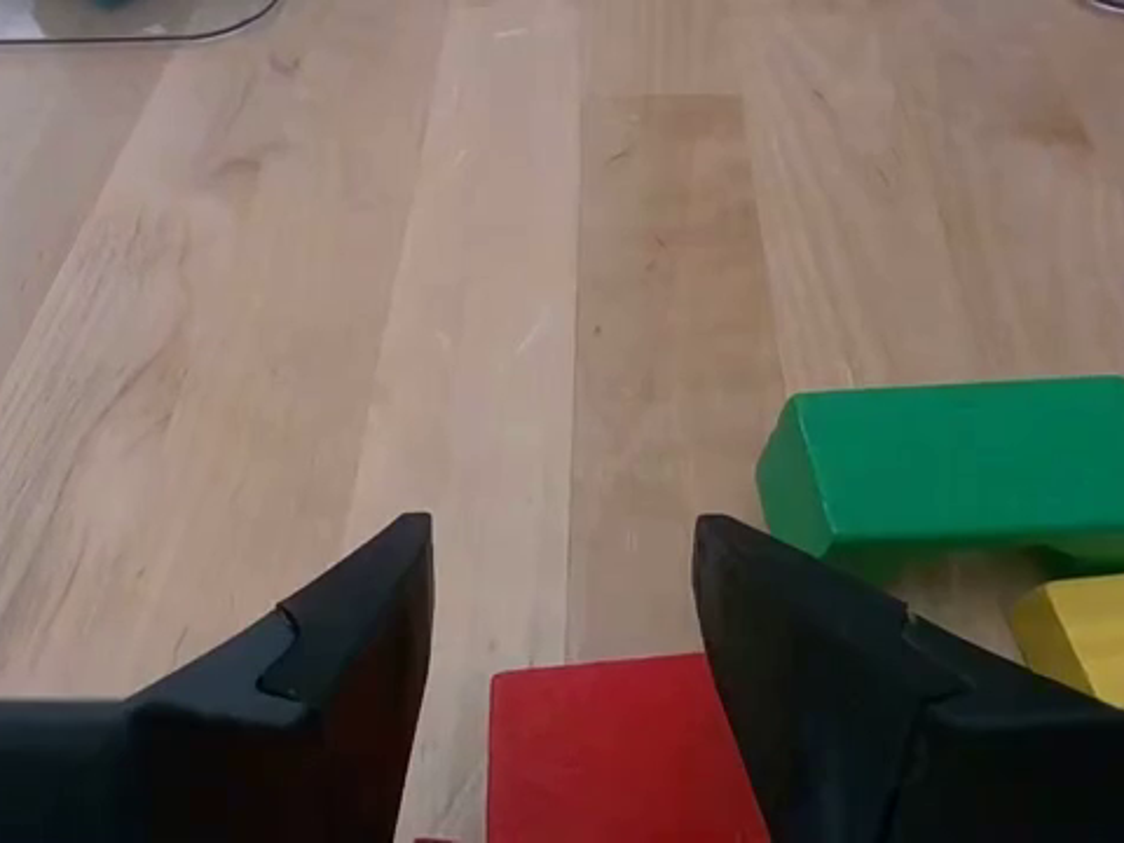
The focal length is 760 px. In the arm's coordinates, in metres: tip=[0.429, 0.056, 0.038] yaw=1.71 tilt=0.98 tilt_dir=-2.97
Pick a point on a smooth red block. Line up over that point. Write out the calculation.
Smooth red block: at (619, 748)
Where the gripper would land: (562, 657)
Error right in the picture ≈ 0.008 m
Error up in the picture ≈ -0.019 m
Picture right, in the arm's axes = (cos(yaw), sin(yaw)) = (cos(1.71), sin(1.71)) = (-0.139, 0.990)
Picture up, in the arm's axes = (-sin(yaw), cos(yaw)) = (-0.990, -0.139)
Move = error right * picture right + error up * picture up = 0.008 * (-0.139, 0.990) + (-0.019) * (-0.990, -0.139) = (0.018, 0.011) m
Target = tip + move = (0.429, 0.056) + (0.018, 0.011) = (0.447, 0.067) m
Length of the move = sqrt(0.018^2 + 0.011^2) = 0.021 m
Lined up to begin with (within 0.02 m)? 0.021 >= 0.02, so no
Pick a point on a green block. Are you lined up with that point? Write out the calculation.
Green block: at (970, 469)
Where the gripper would land: (562, 657)
Error right in the picture ≈ 0.069 m
Error up in the picture ≈ 0.020 m
Picture right, in the arm's axes = (cos(yaw), sin(yaw)) = (cos(1.71), sin(1.71)) = (-0.139, 0.990)
Picture up, in the arm's axes = (-sin(yaw), cos(yaw)) = (-0.990, -0.139)
Move = error right * picture right + error up * picture up = 0.069 * (-0.139, 0.990) + 0.020 * (-0.990, -0.139) = (-0.029, 0.066) m
Target = tip + move = (0.429, 0.056) + (-0.029, 0.066) = (0.400, 0.122) m
Length of the move = sqrt((-0.029)^2 + 0.066^2) = 0.072 m
Lined up (within 0.02 m)? 0.072 >= 0.02, so no
